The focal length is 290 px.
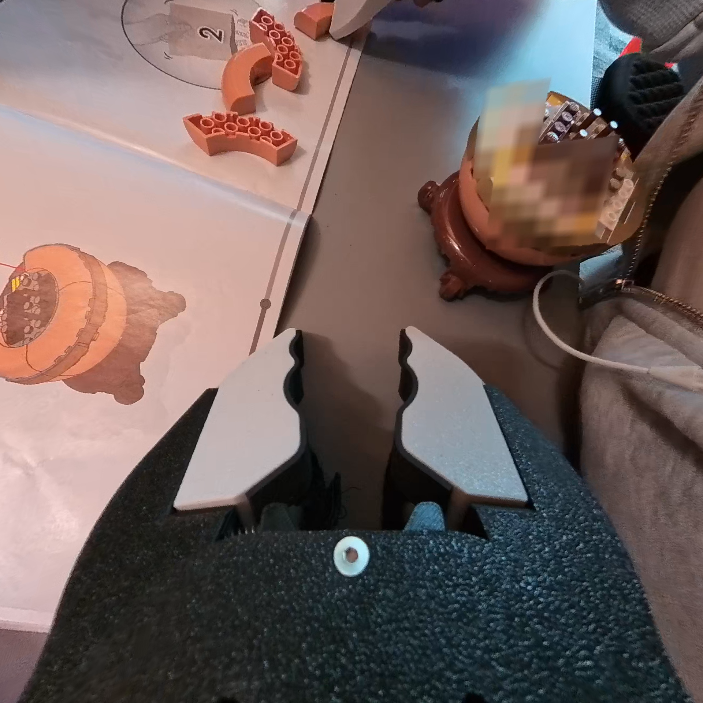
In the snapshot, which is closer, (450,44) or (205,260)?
(205,260)

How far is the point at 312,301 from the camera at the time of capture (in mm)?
153

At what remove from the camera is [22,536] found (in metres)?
0.105

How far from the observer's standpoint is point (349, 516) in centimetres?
13.2

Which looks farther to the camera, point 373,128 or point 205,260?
point 373,128

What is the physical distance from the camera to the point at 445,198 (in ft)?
0.524

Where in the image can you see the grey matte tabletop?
[361, 228]

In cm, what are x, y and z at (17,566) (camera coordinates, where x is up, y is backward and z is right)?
(-7.5, -10.3, -11.7)

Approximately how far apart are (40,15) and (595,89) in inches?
18.12

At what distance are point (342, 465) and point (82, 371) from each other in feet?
0.382

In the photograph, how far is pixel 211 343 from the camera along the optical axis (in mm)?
133

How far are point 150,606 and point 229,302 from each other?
11.3cm

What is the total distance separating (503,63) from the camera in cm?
23.7

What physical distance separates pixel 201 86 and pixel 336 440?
8.26 inches

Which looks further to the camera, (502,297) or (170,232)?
(502,297)

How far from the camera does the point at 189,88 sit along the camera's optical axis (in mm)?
165

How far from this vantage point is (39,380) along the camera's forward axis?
0.386ft

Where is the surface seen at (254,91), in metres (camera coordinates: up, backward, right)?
(0.154, -0.175, -0.058)

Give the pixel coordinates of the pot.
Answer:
(494, 228)
